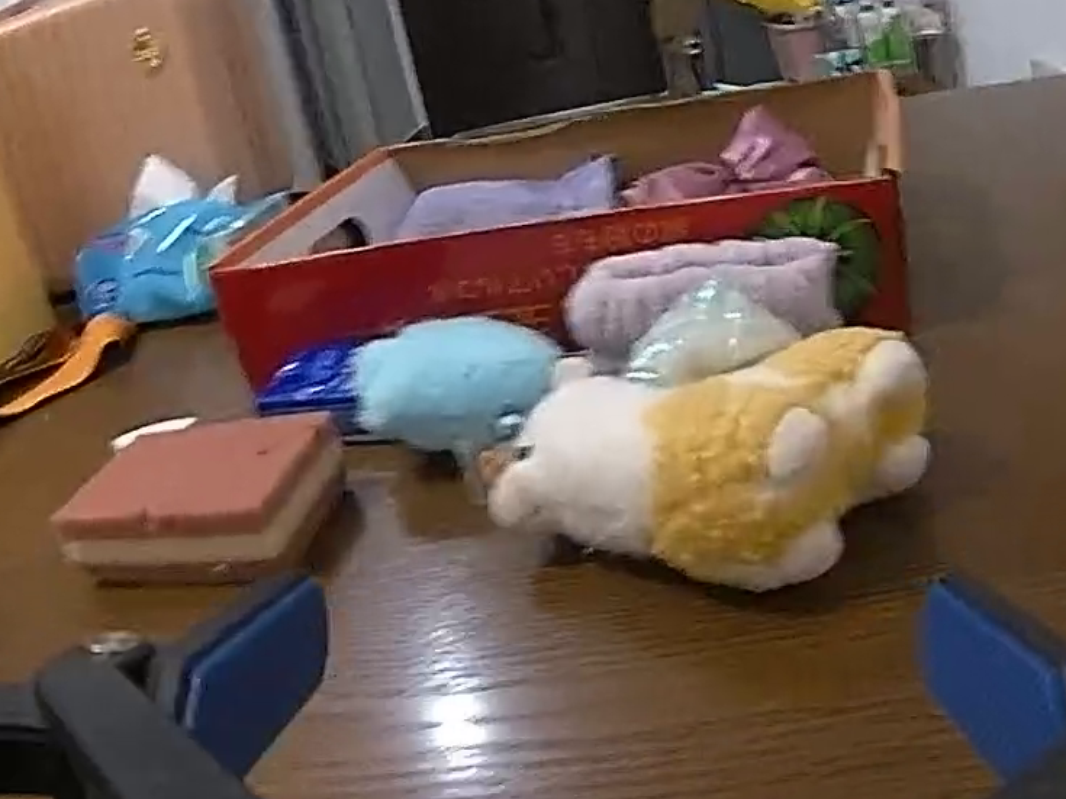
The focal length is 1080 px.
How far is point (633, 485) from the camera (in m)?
0.29
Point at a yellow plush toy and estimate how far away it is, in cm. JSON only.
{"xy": [736, 474], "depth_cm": 27.6}
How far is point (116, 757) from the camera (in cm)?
7.1
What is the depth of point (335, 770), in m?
0.26
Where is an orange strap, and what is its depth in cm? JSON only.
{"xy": [65, 357], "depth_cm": 64.1}
